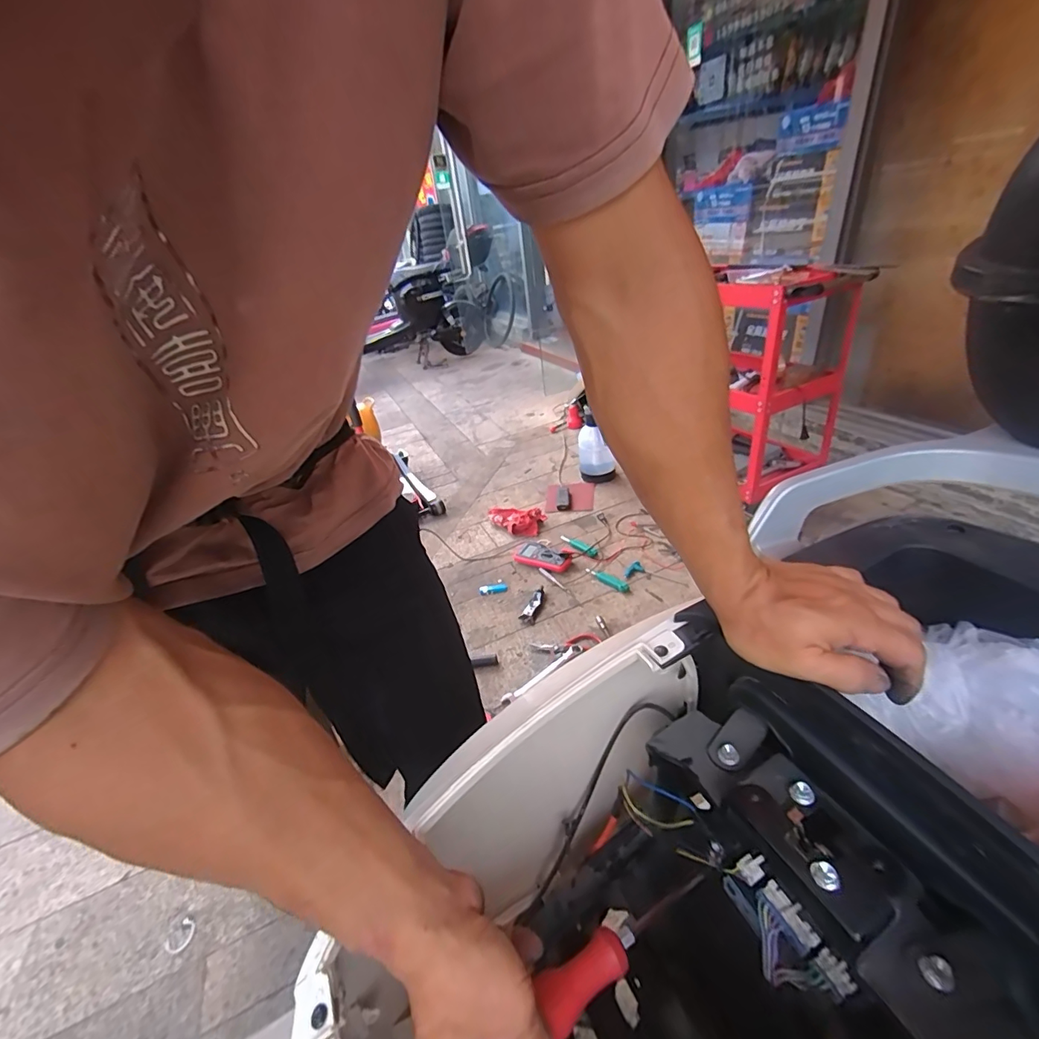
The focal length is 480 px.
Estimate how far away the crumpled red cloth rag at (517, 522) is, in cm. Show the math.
Edges: (487, 517), (546, 516)
Real size: about 21.7 cm
Size in pixels = sqrt((546 - 487)^2 + (517 - 516)^2) = 59 px
Depth = focal length * real size / size in pixels = 480 * 21.7 / 59 = 176.5 cm
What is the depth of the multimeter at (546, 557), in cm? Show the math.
Edges: (514, 549), (571, 564)
Real size: about 18.8 cm
Size in pixels = sqrt((571 - 514)^2 + (564 - 549)^2) = 59 px
Depth = focal length * real size / size in pixels = 480 * 18.8 / 59 = 152.9 cm
